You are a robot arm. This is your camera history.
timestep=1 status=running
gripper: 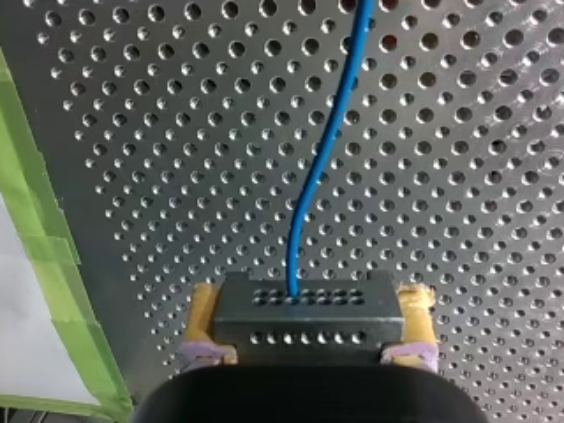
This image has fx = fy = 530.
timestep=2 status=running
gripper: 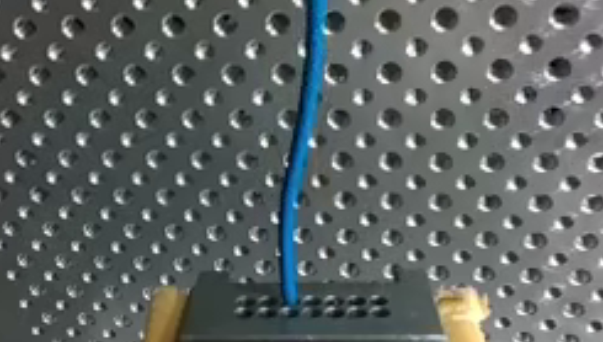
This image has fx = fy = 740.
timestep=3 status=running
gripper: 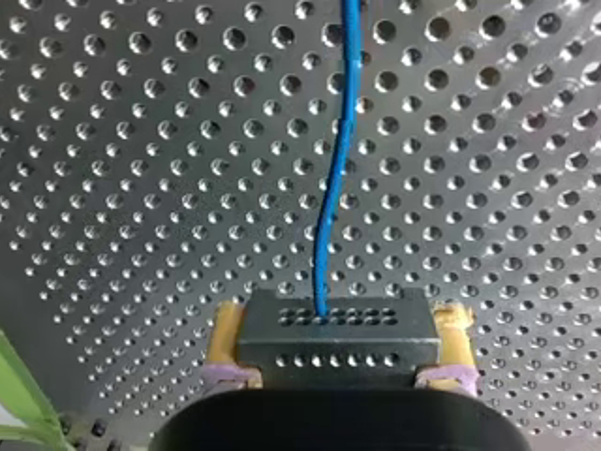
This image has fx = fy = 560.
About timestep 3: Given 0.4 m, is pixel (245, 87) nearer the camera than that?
yes
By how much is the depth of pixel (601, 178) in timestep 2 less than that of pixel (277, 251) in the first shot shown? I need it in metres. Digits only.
0.075
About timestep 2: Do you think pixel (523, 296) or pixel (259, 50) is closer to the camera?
pixel (259, 50)
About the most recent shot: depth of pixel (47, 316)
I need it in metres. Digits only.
0.364
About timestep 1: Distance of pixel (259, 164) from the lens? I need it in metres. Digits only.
0.327
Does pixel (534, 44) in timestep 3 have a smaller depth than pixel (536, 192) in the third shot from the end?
yes
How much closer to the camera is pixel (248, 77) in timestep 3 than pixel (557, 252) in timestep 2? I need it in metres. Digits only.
0.074
